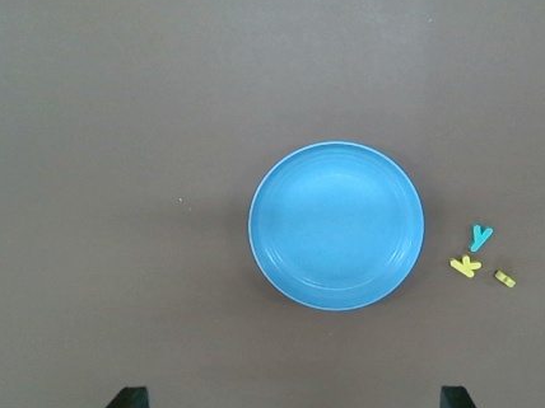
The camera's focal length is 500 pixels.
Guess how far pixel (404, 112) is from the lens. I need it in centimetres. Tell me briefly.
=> Pixel (404, 112) appears at a camera distance of 54.4 centimetres.
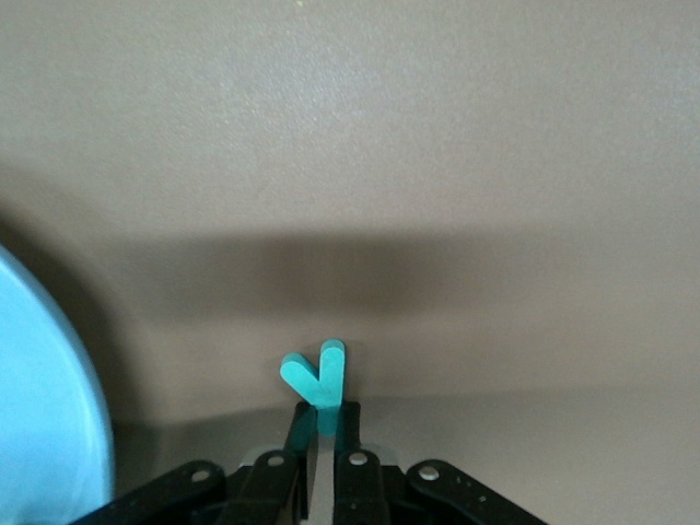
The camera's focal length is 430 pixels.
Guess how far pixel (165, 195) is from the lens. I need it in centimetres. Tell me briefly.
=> Pixel (165, 195) appears at a camera distance of 14.2 centimetres.
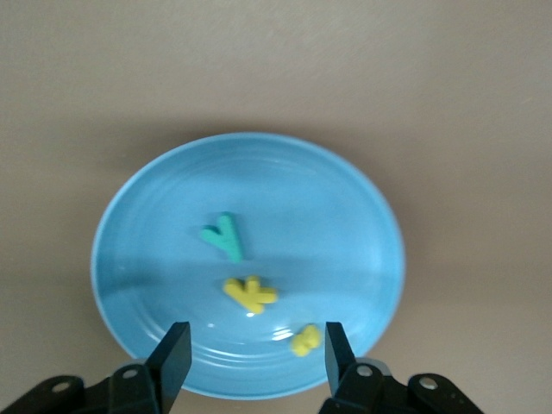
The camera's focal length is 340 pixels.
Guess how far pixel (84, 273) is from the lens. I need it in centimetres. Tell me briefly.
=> Pixel (84, 273) appears at a camera distance of 23.2 centimetres.
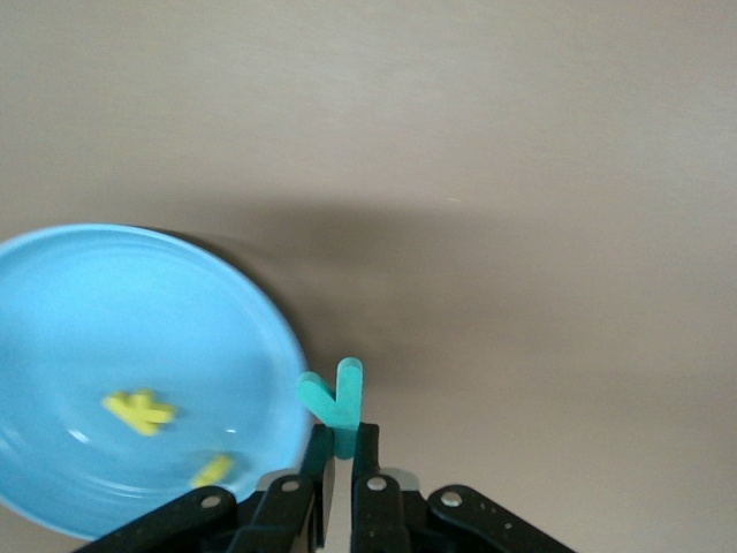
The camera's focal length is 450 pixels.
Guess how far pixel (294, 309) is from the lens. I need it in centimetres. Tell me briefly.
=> Pixel (294, 309) appears at a camera distance of 26.1 centimetres.
